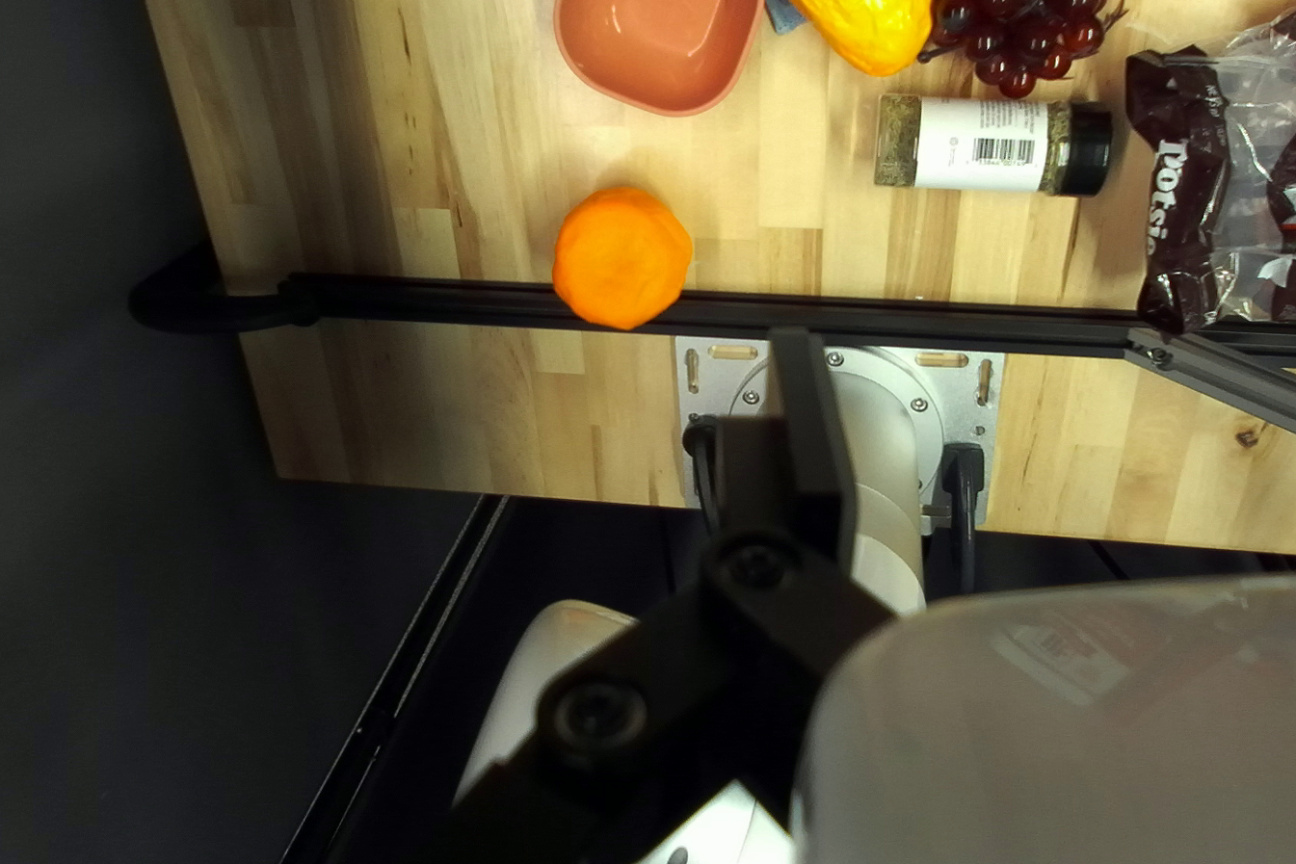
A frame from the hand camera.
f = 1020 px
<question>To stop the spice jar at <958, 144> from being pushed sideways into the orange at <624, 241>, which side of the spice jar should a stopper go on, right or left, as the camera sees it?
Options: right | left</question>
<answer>left</answer>
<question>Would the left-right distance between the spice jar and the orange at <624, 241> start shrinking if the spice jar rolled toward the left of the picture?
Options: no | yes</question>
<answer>yes</answer>
